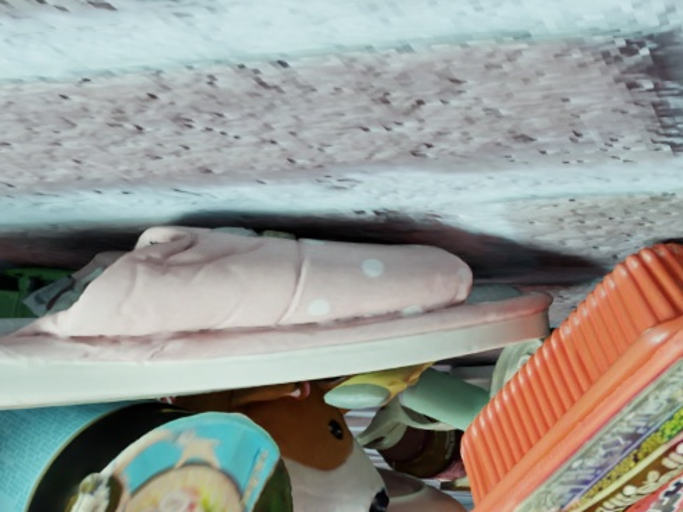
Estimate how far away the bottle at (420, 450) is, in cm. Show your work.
Opposite edges: (377, 451), (460, 459)
Actual size ≈ 6.0 cm
Apparent size = √((460 - 377)² + (459 - 451)²) = 83 px
Focal length ≈ 1280 px
Distance = focal length · actual size / apparent size = 1280 · 6.0 / 83 = 92.5 cm
